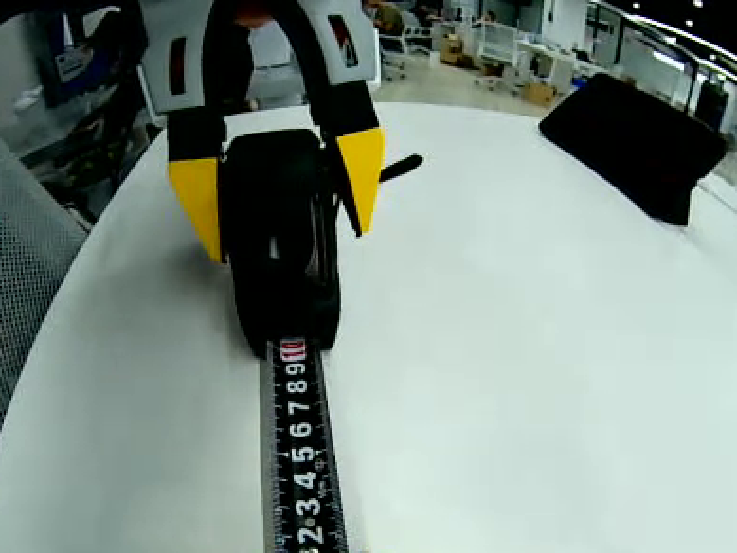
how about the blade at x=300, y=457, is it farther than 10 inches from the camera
no
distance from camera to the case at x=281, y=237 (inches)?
About 6.3 inches.
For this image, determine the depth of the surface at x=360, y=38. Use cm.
Maybe 15.3 centimetres.
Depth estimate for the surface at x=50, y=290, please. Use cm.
23.4 centimetres, roughly.
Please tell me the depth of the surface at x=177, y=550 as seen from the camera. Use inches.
Depth: 4.1 inches.
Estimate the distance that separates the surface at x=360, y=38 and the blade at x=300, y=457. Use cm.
roughly 17.1 centimetres
